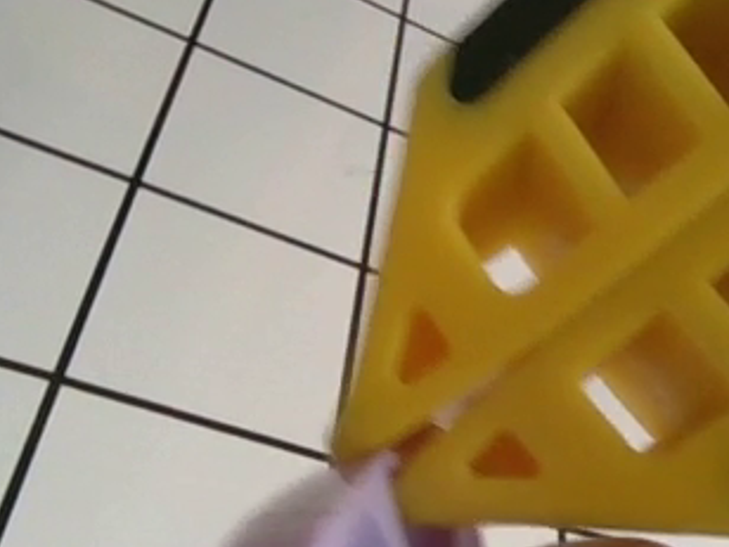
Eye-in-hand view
How far into the scene is the point at <666, 247>, counting from the camera? [inches] A rough figure will do. Leave out the unit. -> 3
Between the point at <652, 498> and the point at <408, 67>, how far is it? [inches] A rough figure will do. Leave out the unit. -> 19
Do you think the point at <652, 498> or the point at <280, 261> is closer to the camera? -> point at <652, 498>
What distance is there between the point at <280, 261> and the point at <55, 375>? [inches] A rough figure will do. Leave out the unit. -> 4
Where along the depth axis is the point at <408, 67>, counting from the camera? [inches] A rough figure will do. Leave out the unit. -> 21
